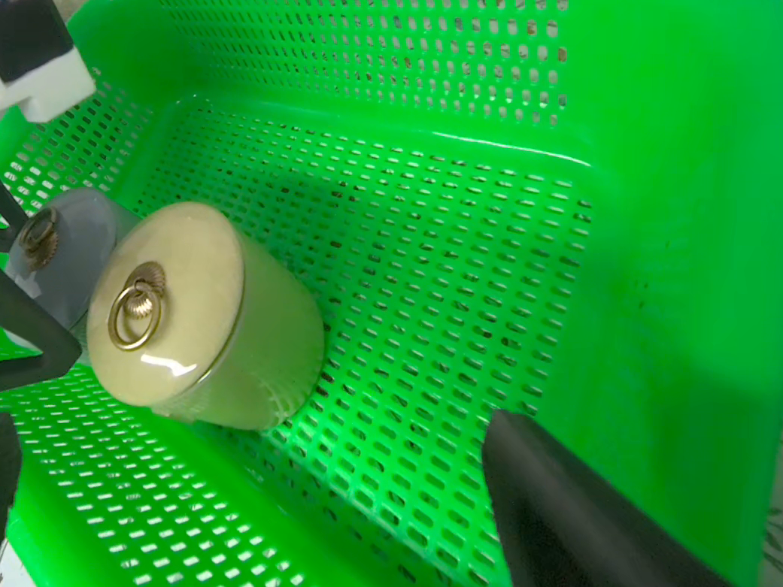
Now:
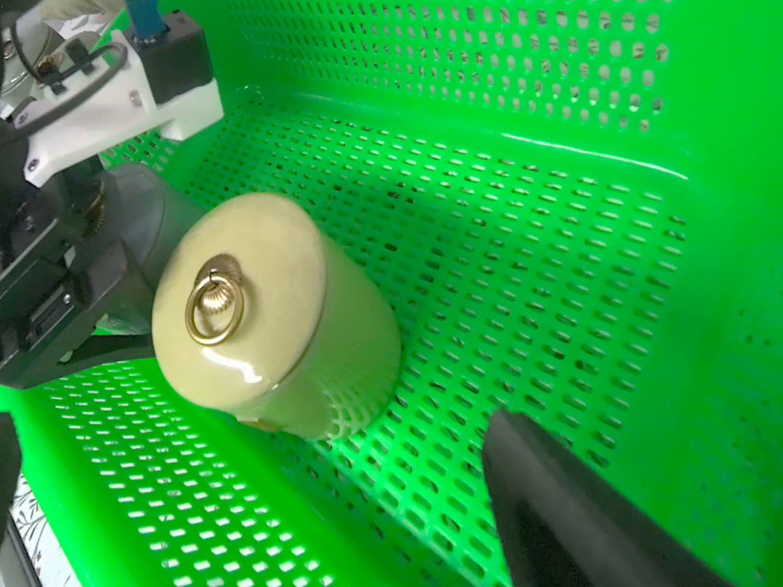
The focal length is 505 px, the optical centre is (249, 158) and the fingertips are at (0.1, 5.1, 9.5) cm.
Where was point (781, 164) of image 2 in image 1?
[662, 151]
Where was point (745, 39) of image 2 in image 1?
[626, 41]
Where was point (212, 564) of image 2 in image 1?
[171, 560]
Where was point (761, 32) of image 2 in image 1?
[638, 35]
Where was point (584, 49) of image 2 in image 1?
[497, 53]
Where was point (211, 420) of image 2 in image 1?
[166, 423]
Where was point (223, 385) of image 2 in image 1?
[152, 385]
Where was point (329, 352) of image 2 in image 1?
[265, 348]
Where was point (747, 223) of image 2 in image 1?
[640, 204]
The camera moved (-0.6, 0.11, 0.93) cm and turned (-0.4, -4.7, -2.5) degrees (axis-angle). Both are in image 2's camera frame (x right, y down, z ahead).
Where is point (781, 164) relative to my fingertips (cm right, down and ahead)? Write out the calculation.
Match in image 1: (662, 151)
Lens distortion: small
With the camera's turn undone = (662, 151) rotated by (0.4, 4.7, 2.5) degrees = (736, 167)
Parallax in x = 736 - 781 = -45 px
Pixels from centre = 736 - 249 = 487 px
Depth = (focal length · move right - pixels from centre · move ahead) / parallax = (505 · (-0.6) - 487 · 0.93) / (-45) = (-303 - 452.91) / (-45) = -755.91 / (-45) = 16.8 cm
Right of the camera = (x - centre x) · depth / focal length = (781 - 249) · 16.8 / 505 = 17.7 cm
Down from the camera = (y - centre y) · depth / focal length = (164 - 158) · 16.8 / 505 = 0.2 cm
From the fingertips = (right, down, depth) - fingertips = (17.7, 0.2, 16.8) - (0.1, 5.1, 9.5) = (17.6, -4.9, 7.3) cm
Between the fingers? no
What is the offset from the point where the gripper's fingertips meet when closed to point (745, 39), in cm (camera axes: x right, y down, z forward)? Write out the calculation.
Match in image 1: (626, 41)
Lens distortion: small
With the camera's turn undone = (626, 41) rotated by (0.4, 4.7, 2.5) degrees = (701, 48)
Parallax in x = 701 - 745 = -44 px
Pixels from centre = 701 - 249 = 452 px
Depth = (focal length · move right - pixels from centre · move ahead) / parallax = (505 · (-0.6) - 452 · 0.93) / (-44) = (-303 - 420.36) / (-44) = -723.36 / (-44) = 16.4 cm
Right of the camera ≈ 16.2 cm
Down from the camera ≈ -3.6 cm
From the fingertips = (right, down, depth) - fingertips = (16.2, -3.6, 16.4) - (0.1, 5.1, 9.5) = (16.1, -8.7, 6.9) cm
Between the fingers? no
